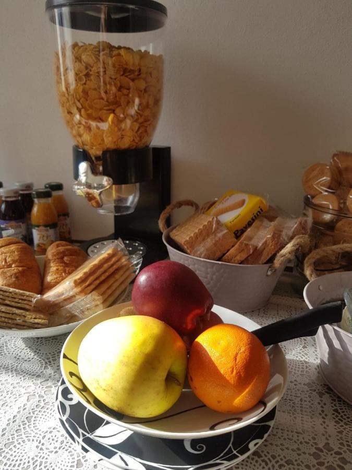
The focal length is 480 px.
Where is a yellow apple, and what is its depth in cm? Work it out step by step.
Pixel: (134, 365)
Opposite edges: (81, 343), (182, 385)
Apparent size = sqrt((182 - 81)^2 + (385 - 343)^2) = 109 px
Physical size ≈ 9.2 cm
Depth = focal length * physical size / apparent size = 480 * 9.2 / 109 = 40.5 cm
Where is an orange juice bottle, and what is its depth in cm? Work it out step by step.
Pixel: (43, 221)
Opposite edges: (42, 188), (44, 254)
Apparent size = sqrt((44 - 42)^2 + (254 - 188)^2) = 66 px
Physical size ≈ 10.9 cm
Depth = focal length * physical size / apparent size = 480 * 10.9 / 66 = 79.3 cm
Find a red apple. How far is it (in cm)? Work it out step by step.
Pixel: (171, 295)
Opposite edges: (136, 278), (208, 313)
Apparent size = sqrt((208 - 136)^2 + (313 - 278)^2) = 80 px
Physical size ≈ 8.0 cm
Depth = focal length * physical size / apparent size = 480 * 8.0 / 80 = 48.0 cm
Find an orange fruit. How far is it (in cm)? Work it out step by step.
Pixel: (228, 368)
Opposite edges: (216, 325), (241, 411)
Apparent size = sqrt((241 - 216)^2 + (411 - 325)^2) = 90 px
Physical size ≈ 7.6 cm
Depth = focal length * physical size / apparent size = 480 * 7.6 / 90 = 40.5 cm
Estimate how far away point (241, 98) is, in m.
0.738
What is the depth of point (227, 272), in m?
0.599
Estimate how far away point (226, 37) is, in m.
0.717
